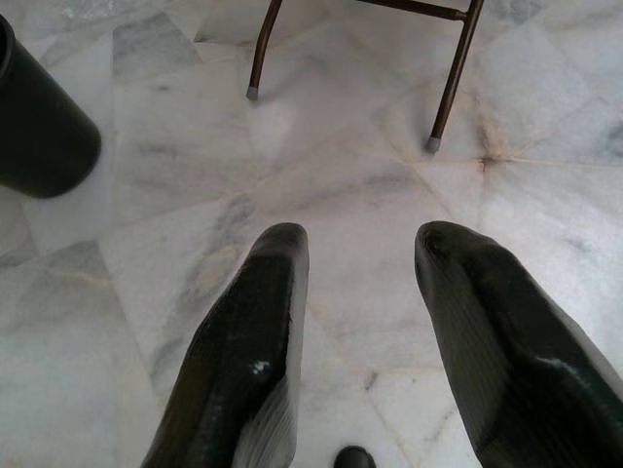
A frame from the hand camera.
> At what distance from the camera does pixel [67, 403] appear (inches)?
30.0
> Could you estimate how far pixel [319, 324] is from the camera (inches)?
28.5
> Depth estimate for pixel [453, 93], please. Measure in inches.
30.3
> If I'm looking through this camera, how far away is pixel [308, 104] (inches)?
35.3
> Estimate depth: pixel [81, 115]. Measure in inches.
35.1
